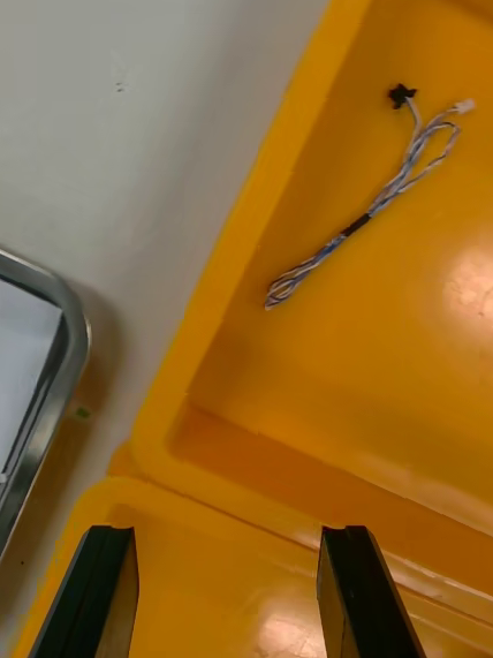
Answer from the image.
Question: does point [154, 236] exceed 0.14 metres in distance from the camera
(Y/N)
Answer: Y

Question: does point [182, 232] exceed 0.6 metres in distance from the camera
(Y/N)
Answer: N

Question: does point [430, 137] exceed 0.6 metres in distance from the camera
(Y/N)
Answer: N

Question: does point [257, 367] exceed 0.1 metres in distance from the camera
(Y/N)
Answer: Y

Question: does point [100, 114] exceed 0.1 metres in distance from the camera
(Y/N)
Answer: Y

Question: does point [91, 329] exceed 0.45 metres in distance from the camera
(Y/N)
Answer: N

